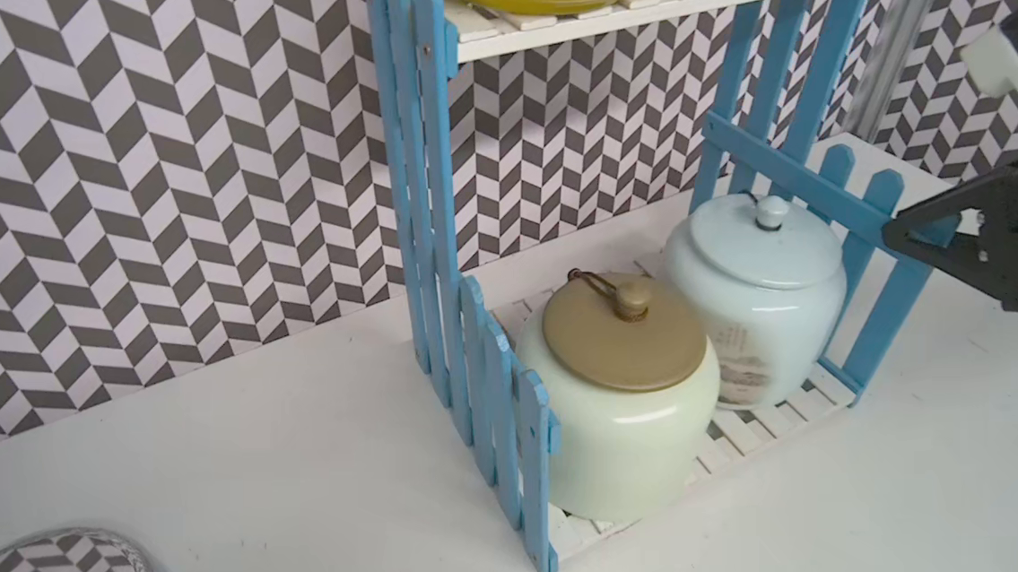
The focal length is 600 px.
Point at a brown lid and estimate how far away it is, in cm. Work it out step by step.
Position in the image: (622, 328)
Edges: (541, 325), (706, 338)
Size in pixels = √((706 - 541)² + (338 - 325)²) = 166 px
Real size ≈ 9.6 cm
Depth = focal length · real size / size in pixels = 600 · 9.6 / 166 = 34.7 cm
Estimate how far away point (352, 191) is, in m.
0.511
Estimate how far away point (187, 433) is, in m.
0.459
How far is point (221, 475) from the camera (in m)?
0.434
